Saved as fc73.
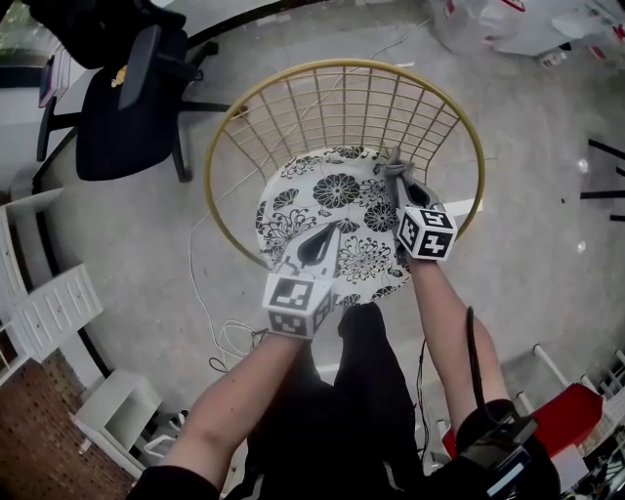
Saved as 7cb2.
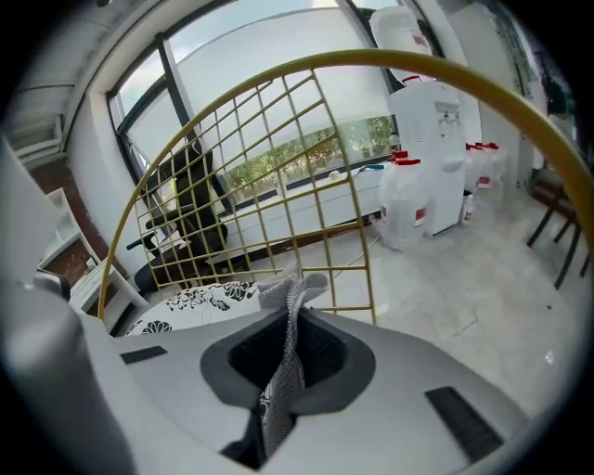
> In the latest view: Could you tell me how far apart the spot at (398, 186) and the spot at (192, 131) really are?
~1.441 m
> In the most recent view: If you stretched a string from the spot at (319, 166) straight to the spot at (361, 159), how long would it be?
~0.388 m
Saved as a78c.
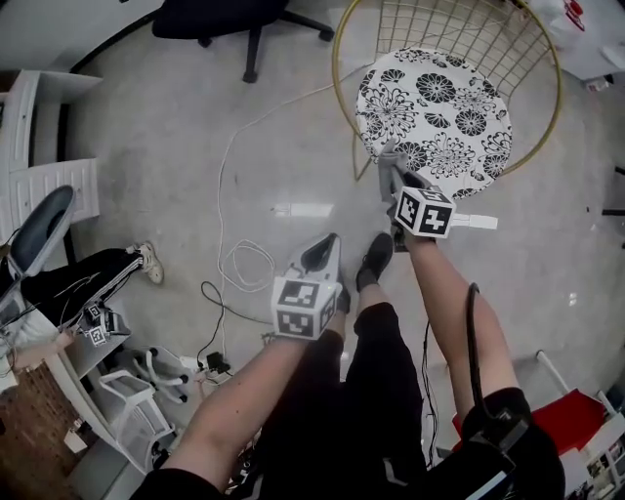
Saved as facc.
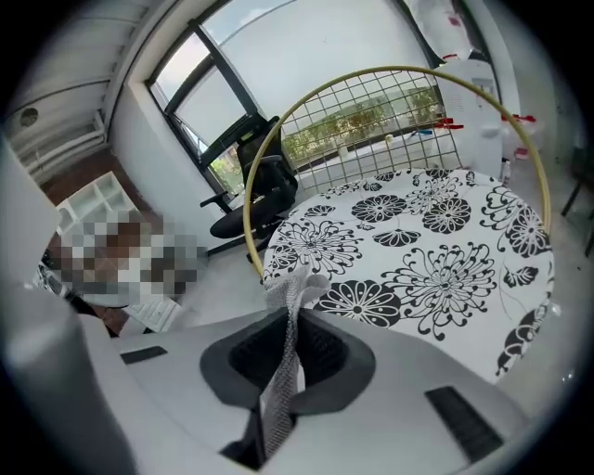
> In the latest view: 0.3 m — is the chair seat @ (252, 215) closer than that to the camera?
Nope
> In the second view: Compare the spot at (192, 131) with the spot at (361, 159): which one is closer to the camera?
The spot at (192, 131)
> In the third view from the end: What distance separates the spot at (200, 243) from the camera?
~0.599 m
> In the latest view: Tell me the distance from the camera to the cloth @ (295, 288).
~0.111 m
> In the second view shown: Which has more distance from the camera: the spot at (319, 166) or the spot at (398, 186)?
The spot at (319, 166)
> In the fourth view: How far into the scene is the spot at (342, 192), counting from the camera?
~0.305 m
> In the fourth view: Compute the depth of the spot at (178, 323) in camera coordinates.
~1.026 m
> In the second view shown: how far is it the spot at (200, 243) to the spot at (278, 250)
~0.586 m
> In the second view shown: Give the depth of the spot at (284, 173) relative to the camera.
~1.142 m
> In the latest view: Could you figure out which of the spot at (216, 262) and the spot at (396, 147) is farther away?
The spot at (216, 262)
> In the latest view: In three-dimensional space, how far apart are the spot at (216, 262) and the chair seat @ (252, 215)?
~1.361 m
